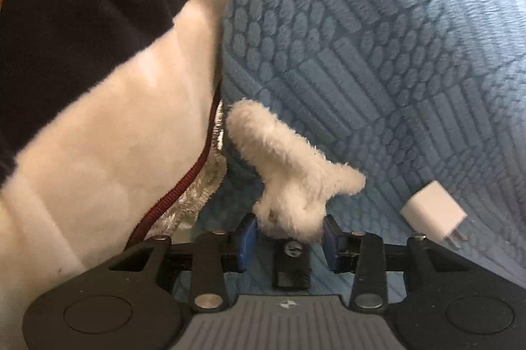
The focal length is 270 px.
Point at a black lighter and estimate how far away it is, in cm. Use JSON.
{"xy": [292, 265], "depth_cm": 16.9}
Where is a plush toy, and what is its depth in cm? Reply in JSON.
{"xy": [109, 147], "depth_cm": 8.0}
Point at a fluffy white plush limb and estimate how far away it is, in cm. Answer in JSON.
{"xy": [290, 180], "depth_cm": 14.5}
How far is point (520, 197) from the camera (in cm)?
19.8
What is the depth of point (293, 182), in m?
0.144
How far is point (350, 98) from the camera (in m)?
0.167
